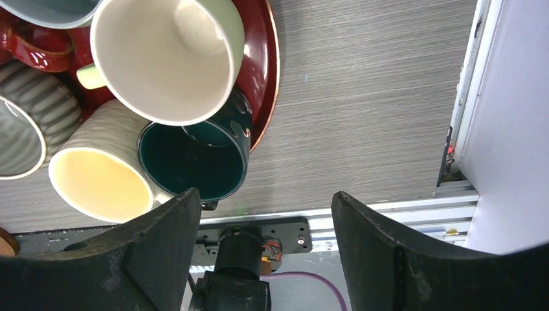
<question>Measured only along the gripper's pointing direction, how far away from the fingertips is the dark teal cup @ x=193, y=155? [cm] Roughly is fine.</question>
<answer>10 centimeters forward.</answer>
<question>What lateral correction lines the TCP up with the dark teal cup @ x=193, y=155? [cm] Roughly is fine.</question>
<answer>Estimate: 8 centimeters left.</answer>
